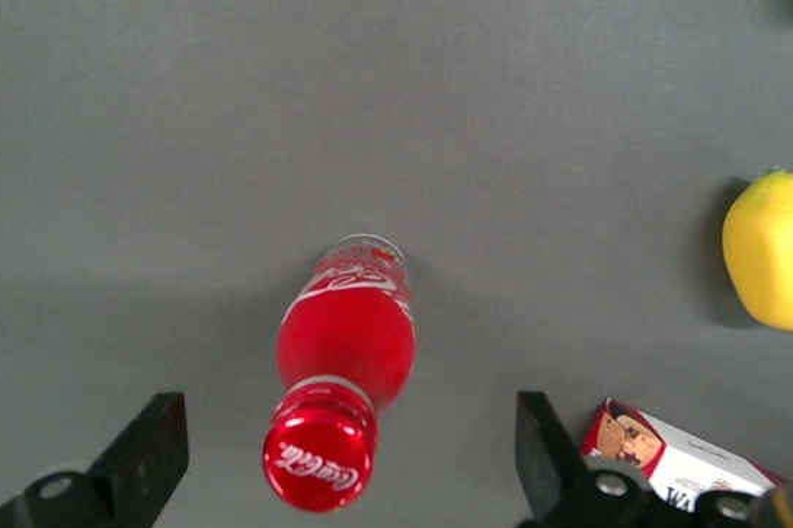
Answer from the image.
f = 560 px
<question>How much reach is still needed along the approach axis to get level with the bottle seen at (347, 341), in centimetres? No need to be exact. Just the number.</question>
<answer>3</answer>
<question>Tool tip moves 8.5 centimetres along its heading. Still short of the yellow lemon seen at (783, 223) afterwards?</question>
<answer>yes</answer>
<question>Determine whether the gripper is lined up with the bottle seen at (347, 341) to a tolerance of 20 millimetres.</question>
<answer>yes</answer>
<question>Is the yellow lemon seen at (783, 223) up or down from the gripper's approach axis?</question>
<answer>up</answer>
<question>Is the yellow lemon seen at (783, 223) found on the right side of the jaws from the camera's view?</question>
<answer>yes</answer>
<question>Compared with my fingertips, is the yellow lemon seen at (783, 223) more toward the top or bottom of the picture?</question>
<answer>top</answer>
